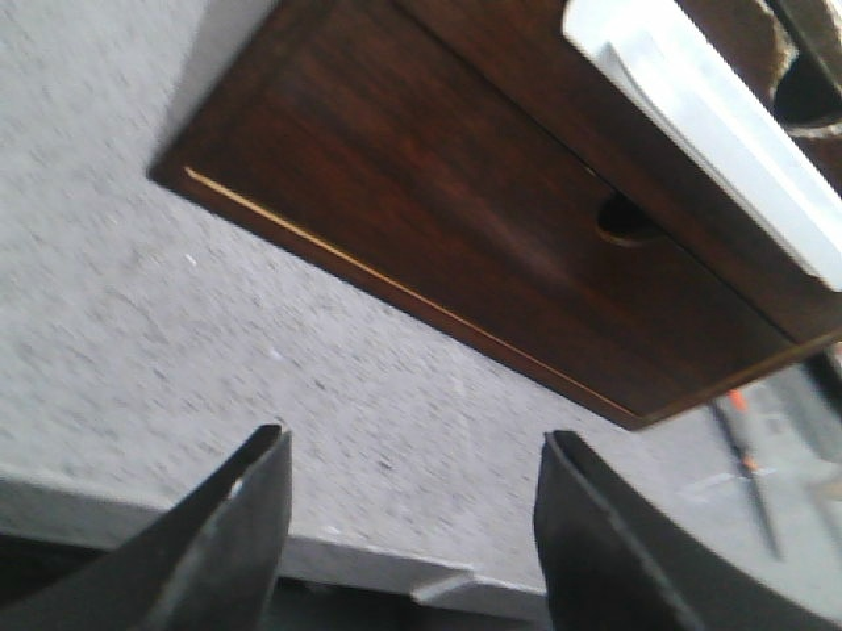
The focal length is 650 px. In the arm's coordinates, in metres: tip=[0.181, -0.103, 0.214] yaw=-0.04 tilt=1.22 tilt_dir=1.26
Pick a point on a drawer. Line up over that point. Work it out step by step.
Drawer: pixel (349, 141)
Spot straight below the gripper: (164, 627)
Offset right in the picture ≈ -0.003 m
Offset up in the picture ≈ 0.152 m
Picture right, in the arm's axes = (cos(yaw), sin(yaw)) = (cos(-0.04), sin(-0.04)) = (0.999, -0.040)
Picture up, in the arm's axes = (-sin(yaw), cos(yaw)) = (0.040, 0.999)
Move = offset right × picture right + offset up × picture up = -0.003 × (0.999, -0.040) + 0.152 × (0.040, 0.999) = (0.003, 0.152) m
Goal = tip + move = (0.181, -0.103) + (0.003, 0.152) = (0.184, 0.049) m
Length of the move = √(0.003² + 0.152²) = 0.152 m
Lined up before moving (within 0.02 m)? 0.152 ≥ 0.02, so no
